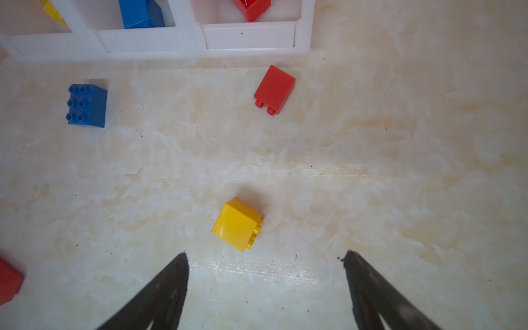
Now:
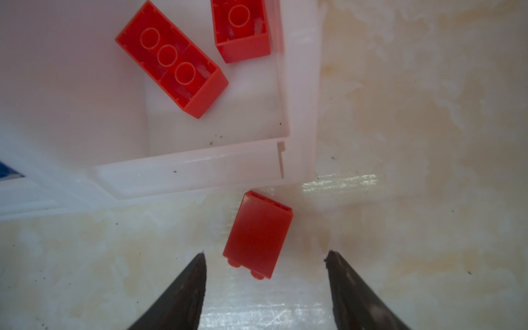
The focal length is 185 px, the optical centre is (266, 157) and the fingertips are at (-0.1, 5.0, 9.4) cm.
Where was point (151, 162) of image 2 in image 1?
[231, 25]
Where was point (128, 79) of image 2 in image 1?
out of view
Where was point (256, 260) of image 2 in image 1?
[272, 99]
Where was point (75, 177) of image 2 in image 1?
[195, 26]
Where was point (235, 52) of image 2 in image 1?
out of view
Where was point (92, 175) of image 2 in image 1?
[202, 28]
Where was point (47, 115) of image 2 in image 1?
out of view
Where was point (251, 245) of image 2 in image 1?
[270, 90]
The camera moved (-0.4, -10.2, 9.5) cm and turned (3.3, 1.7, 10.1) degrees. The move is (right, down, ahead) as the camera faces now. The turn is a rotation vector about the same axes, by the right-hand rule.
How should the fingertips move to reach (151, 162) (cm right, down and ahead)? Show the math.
Same point in image 1: (231, 25)
Lens distortion: small, but non-square pixels can throw off triangulation
Depth ≈ 8.7 cm
Right of the camera = (x - centre x) * depth / focal length = (151 - 266) * 8.7 / 185 = -5.4 cm
Down from the camera = (y - centre y) * depth / focal length = (162 - 157) * 8.7 / 185 = 0.2 cm
From the fingertips = (right, down, depth) - fingertips = (-5.4, 0.2, 8.7) - (-0.1, 5.0, 9.4) = (-5.3, -4.8, -0.7) cm
If I closed now, would that point be between the fingertips? no
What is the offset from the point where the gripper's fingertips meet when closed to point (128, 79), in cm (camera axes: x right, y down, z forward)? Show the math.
Same point in image 1: out of view, so can't triangulate
Depth ≈ 12.0 cm
Right of the camera ≈ -9.0 cm
Down from the camera ≈ -4.8 cm
From the fingertips = (right, down, depth) - fingertips = (-9.0, -4.8, 12.0) - (-0.1, 5.0, 9.4) = (-8.9, -9.8, 2.6) cm
If I closed now, would that point be between the fingertips? no
